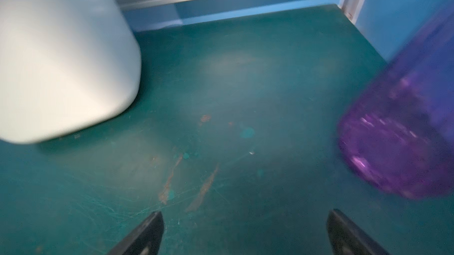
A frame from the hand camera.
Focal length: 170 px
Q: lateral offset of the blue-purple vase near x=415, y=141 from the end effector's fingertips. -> Right by 0.123 metres.
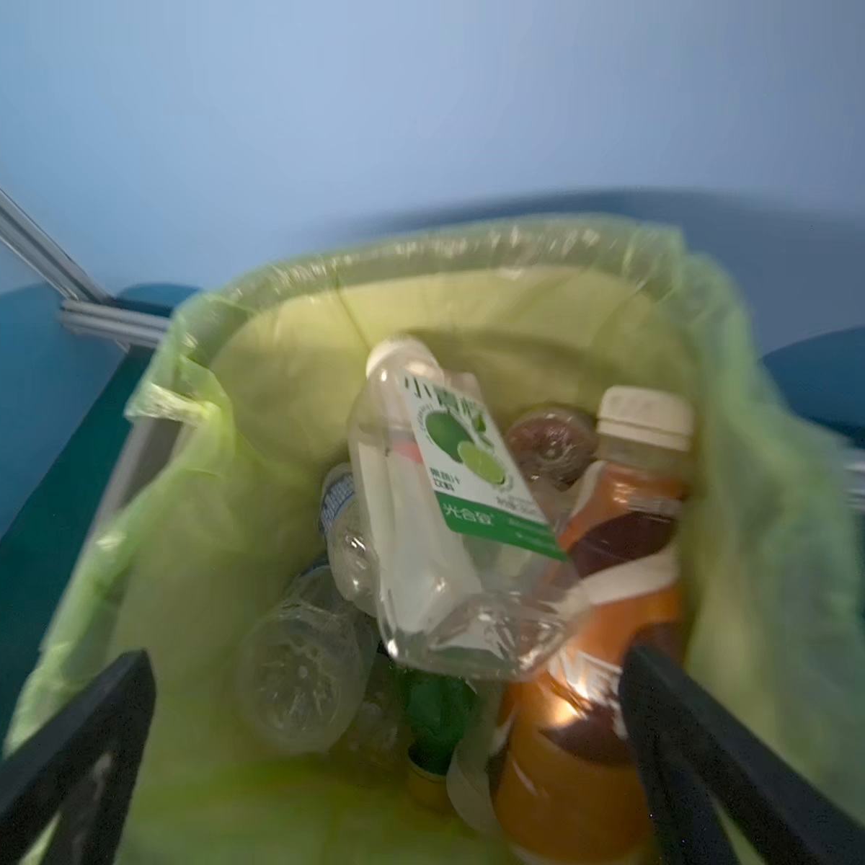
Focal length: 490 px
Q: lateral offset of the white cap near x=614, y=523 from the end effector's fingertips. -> Right by 0.086 metres.
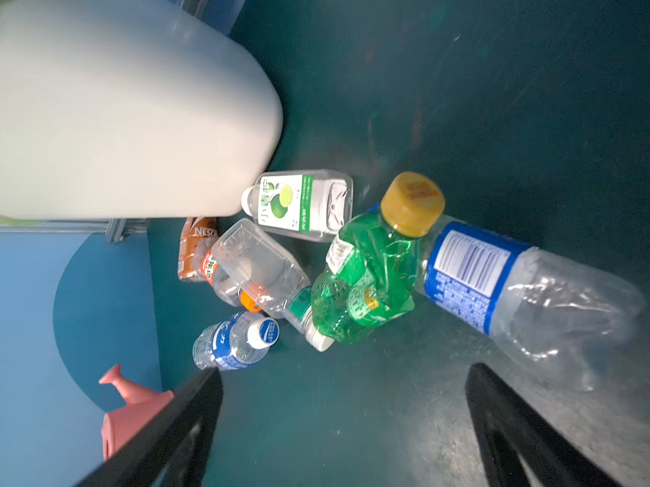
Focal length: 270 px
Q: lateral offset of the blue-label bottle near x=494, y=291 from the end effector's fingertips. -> Right by 0.081 metres.
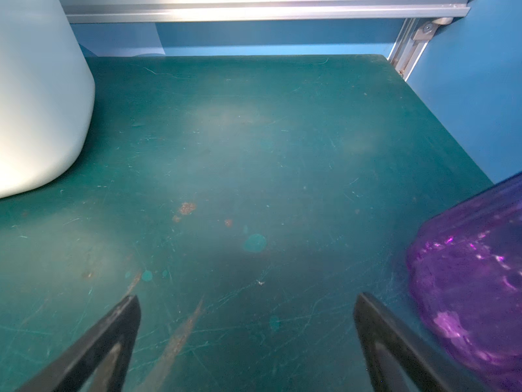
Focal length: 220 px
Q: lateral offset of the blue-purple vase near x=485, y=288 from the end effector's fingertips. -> Right by 0.116 metres.
